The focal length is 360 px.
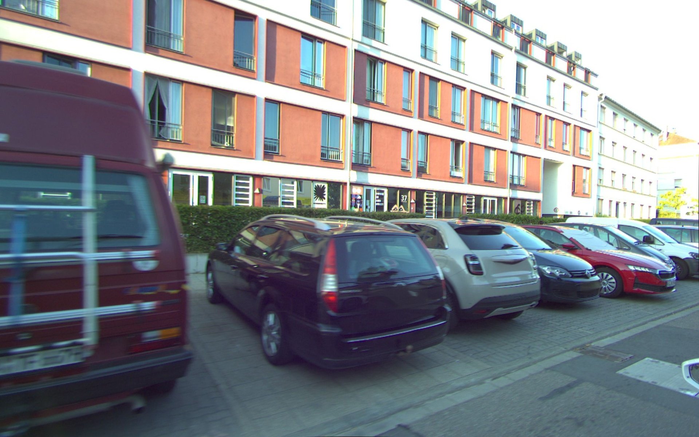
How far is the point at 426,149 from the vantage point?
897 inches

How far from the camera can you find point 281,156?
17265mm

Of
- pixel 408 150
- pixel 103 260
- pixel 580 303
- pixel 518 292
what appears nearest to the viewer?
pixel 103 260

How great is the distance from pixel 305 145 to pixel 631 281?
1416cm

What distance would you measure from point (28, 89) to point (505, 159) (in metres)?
28.8

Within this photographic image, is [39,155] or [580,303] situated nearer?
[39,155]

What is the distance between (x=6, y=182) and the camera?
2.28m

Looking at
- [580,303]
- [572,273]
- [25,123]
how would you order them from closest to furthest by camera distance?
[25,123], [572,273], [580,303]

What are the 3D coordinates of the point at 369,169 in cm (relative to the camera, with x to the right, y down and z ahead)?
(98, -281, 2020)

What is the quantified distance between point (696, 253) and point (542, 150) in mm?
21602

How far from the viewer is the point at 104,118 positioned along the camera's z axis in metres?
2.59

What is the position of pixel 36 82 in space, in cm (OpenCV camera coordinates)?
(-212, -89, 241)

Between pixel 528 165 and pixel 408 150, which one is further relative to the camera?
pixel 528 165

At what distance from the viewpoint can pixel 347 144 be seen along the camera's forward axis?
19.2 metres

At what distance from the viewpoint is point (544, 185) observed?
33343 millimetres

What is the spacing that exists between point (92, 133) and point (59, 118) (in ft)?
0.67

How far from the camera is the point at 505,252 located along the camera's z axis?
4994 millimetres

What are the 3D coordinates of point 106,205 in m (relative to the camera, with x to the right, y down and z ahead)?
(-1.59, -0.10, 2.32)

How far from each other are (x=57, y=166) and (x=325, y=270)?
2.04m

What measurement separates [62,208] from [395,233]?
2.79 m

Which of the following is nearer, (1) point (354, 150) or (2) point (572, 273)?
(2) point (572, 273)

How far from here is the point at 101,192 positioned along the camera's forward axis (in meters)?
2.35

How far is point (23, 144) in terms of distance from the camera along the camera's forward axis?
2.27m
